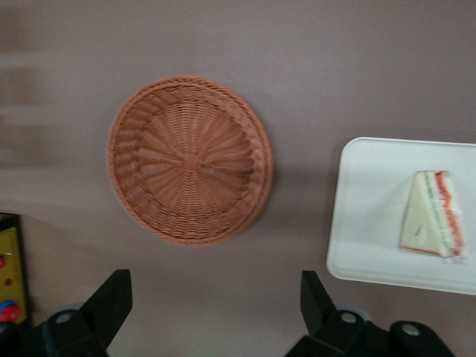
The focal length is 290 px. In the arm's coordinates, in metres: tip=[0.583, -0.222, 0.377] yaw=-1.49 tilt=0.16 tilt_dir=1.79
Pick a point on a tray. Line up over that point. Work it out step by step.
Tray: pixel (365, 223)
Where the gripper would land: (262, 177)
Error right in the image ≈ 0.181 m
Error up in the image ≈ -0.091 m
Image right, in the arm's axes = (cos(yaw), sin(yaw)) = (cos(-1.49), sin(-1.49)) = (0.081, -0.997)
Image up, in the arm's axes = (-sin(yaw), cos(yaw)) = (0.997, 0.081)
Move = error right * image right + error up * image up = 0.181 * (0.081, -0.997) + (-0.091) * (0.997, 0.081) = (-0.076, -0.188) m
Goal = tip + move = (0.583, -0.222) + (-0.076, -0.188) = (0.507, -0.410) m
Distance to move = sqrt((-0.076)^2 + (-0.188)^2) = 0.203 m
Lined up before the move (within 0.02 m)? 0.203 >= 0.02, so no
